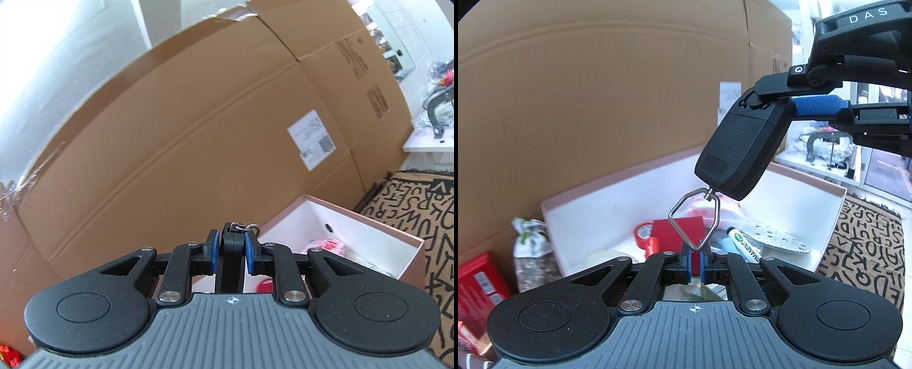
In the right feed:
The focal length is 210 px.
**Question:** I want to know how far the white open box at pixel <585, 215> is from the camera. Roughly is fine.
**Answer:** 27 centimeters

**Question:** Say the depth of the perforated disc at pixel <781, 241>. Roughly is fine.
**Answer:** 29 centimeters

**Question:** What is the depth value of the red box at pixel <666, 235>? Roughly is fine.
**Answer:** 25 centimeters

**Question:** Which has more distance from the camera: the black hand-held hanging scale at pixel <742, 151> or the wrapped packet at pixel <529, 236>?
**Answer:** the wrapped packet

